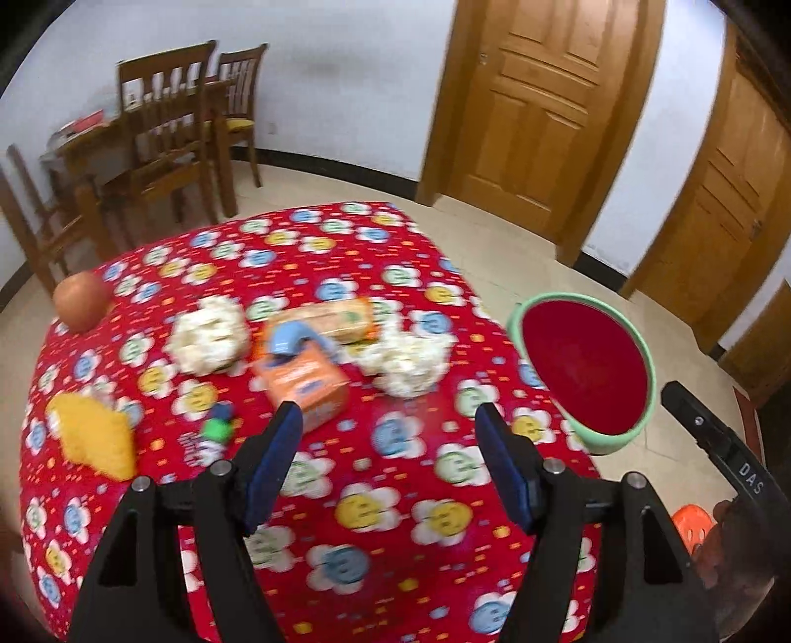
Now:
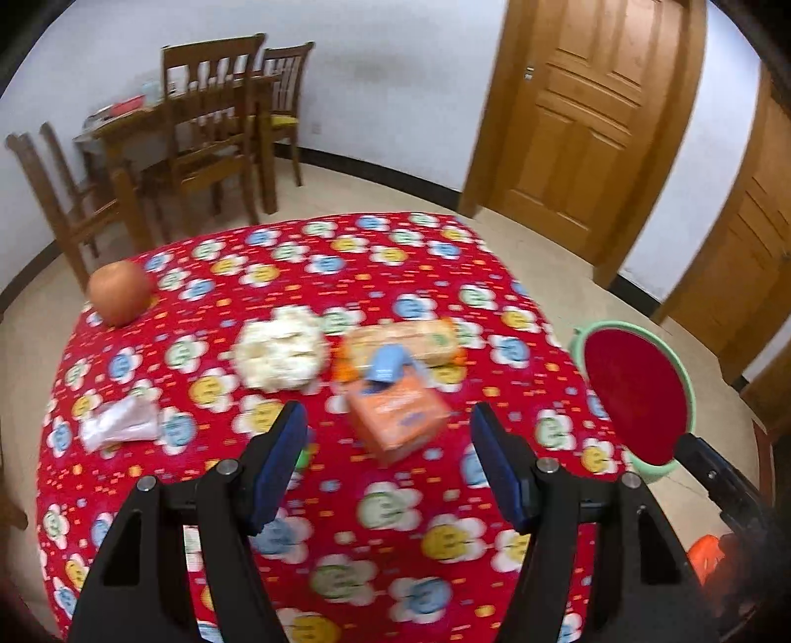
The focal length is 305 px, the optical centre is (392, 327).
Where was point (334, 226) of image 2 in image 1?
[269, 223]
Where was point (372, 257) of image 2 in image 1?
[301, 248]
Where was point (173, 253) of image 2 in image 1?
[127, 261]
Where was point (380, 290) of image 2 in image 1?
[305, 277]
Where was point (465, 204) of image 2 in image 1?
[423, 192]
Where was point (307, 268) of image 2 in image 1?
[241, 263]
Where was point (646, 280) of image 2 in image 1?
[611, 255]
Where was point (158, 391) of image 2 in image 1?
[114, 384]
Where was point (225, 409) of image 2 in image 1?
[166, 395]
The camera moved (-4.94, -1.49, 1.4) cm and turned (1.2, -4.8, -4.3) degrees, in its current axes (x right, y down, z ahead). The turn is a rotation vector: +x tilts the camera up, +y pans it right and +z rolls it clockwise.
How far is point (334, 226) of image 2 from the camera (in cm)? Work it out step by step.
Match in image 1: (269, 223)
Lens distortion: too large to triangulate
Estimated depth ≈ 37.2 cm
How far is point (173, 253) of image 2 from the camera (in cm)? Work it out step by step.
Match in image 1: (127, 261)
Lens distortion: too large to triangulate
Estimated depth ≈ 31.0 cm
